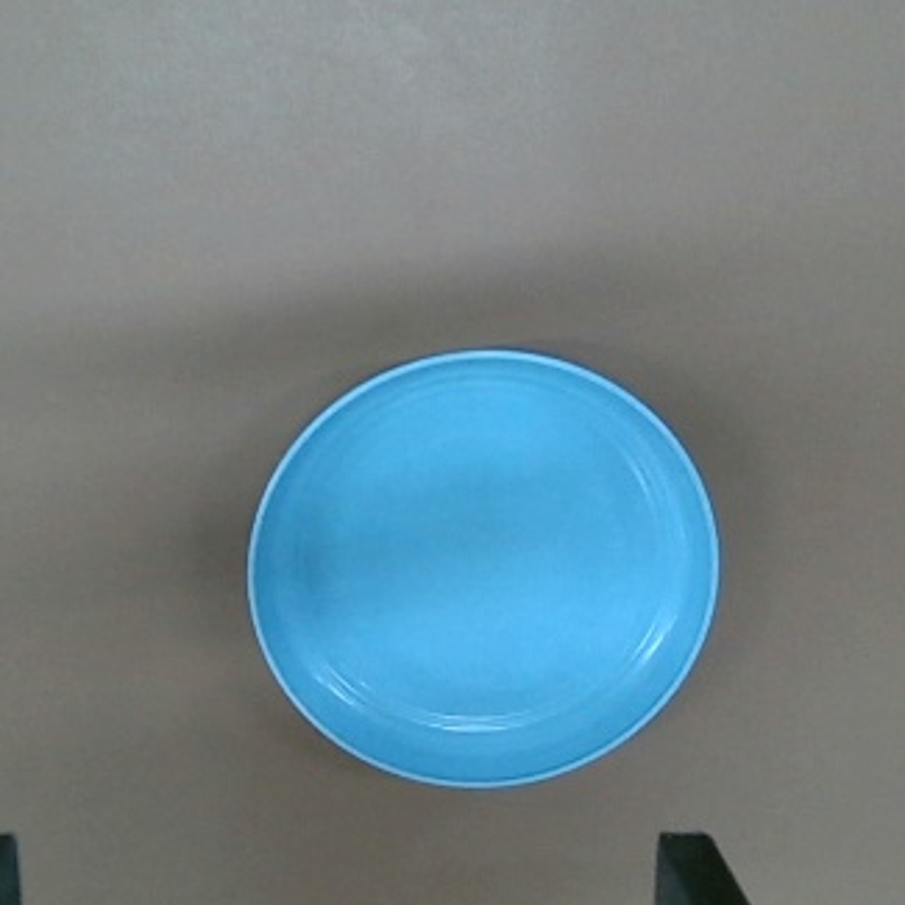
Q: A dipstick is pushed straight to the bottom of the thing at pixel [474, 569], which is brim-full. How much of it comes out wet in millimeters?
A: 20
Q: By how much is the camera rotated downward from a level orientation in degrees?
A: 74
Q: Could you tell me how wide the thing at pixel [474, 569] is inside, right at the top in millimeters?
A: 186
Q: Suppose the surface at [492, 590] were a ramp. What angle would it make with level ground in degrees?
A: 2
